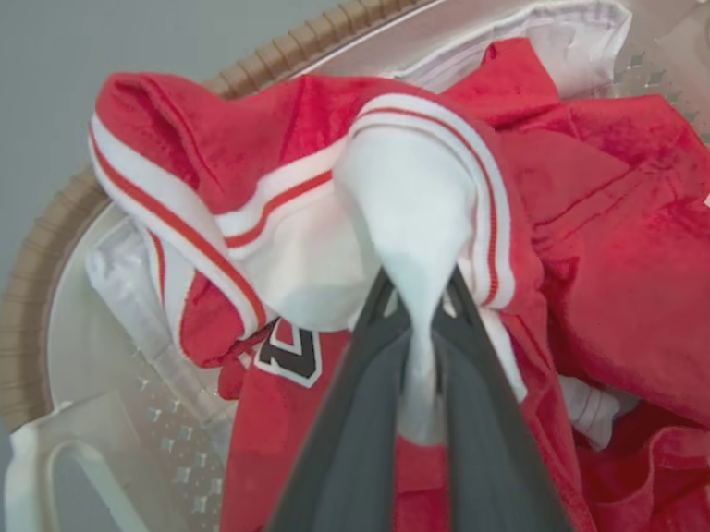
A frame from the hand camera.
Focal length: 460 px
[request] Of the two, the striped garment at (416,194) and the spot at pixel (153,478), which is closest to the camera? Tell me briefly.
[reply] Should be the striped garment at (416,194).
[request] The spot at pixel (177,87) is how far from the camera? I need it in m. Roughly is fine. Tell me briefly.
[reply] Roughly 0.12 meters from the viewpoint.
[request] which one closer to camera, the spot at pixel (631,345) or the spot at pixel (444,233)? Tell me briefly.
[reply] The closer one is the spot at pixel (444,233).
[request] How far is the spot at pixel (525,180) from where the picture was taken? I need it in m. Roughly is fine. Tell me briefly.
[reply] Roughly 0.16 meters from the viewpoint.
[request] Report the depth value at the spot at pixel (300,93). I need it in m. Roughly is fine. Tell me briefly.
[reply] Depth: 0.14 meters.
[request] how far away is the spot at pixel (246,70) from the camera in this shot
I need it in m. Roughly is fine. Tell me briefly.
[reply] It's roughly 0.15 meters from the lens.
